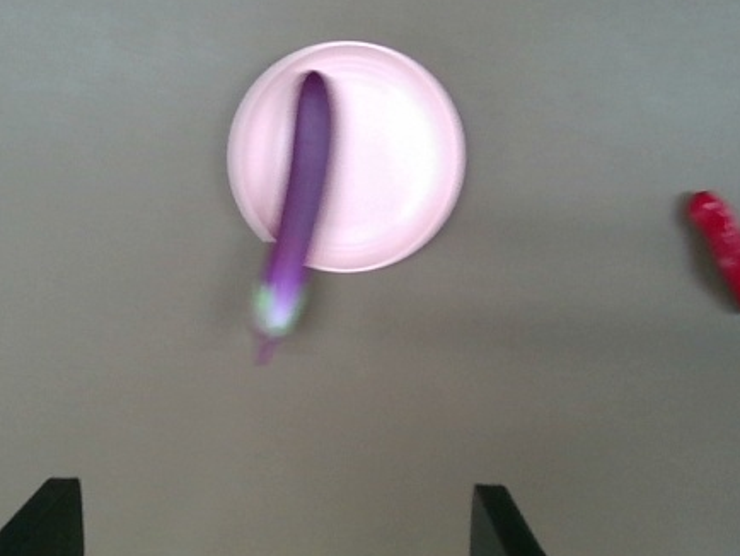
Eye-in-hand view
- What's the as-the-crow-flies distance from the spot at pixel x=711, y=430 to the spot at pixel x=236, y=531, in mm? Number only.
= 486
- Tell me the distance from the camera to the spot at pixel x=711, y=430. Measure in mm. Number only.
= 675
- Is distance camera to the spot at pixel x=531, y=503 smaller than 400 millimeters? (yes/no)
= no
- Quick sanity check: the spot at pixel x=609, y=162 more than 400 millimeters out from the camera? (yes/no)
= yes
